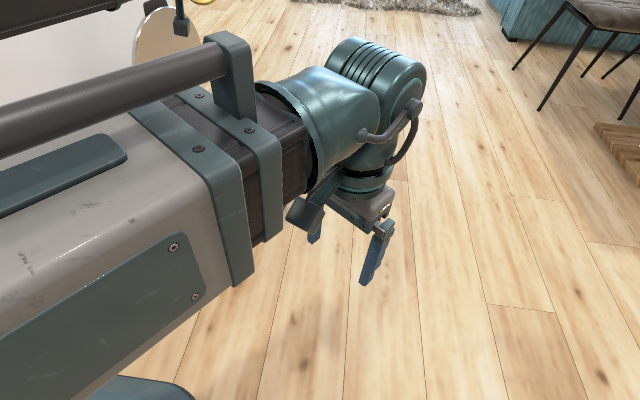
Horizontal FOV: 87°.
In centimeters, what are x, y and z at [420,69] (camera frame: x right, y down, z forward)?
(7.3, -9.4, 24.5)

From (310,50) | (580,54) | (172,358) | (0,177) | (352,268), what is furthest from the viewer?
(580,54)

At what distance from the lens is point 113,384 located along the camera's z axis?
589 mm

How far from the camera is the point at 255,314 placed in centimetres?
91.8

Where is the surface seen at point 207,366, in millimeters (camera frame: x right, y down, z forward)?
(-273, 404, 823)

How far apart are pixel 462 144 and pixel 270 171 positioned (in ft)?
4.937

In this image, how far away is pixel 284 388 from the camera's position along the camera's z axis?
2.629ft

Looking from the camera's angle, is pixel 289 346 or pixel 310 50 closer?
pixel 289 346

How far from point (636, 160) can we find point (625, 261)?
1.961 ft

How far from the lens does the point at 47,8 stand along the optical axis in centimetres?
36.7

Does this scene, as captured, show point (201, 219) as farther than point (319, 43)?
No

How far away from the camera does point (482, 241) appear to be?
44.83 inches

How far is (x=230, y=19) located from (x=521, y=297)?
232.5 cm

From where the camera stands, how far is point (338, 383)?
32.12 inches

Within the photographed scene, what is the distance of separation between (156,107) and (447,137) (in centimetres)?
153.9

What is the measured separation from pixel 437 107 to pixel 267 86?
1.669 meters

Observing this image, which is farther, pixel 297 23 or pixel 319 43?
pixel 297 23

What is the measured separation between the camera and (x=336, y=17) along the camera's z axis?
8.031ft

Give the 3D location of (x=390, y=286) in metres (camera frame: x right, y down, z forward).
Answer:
(0.208, 0.256, 1.002)

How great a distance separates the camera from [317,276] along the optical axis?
3.310 ft

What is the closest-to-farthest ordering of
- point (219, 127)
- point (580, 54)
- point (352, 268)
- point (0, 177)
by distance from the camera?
point (0, 177) < point (219, 127) < point (352, 268) < point (580, 54)

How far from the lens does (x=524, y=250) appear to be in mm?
1124

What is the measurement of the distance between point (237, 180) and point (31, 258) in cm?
7.1
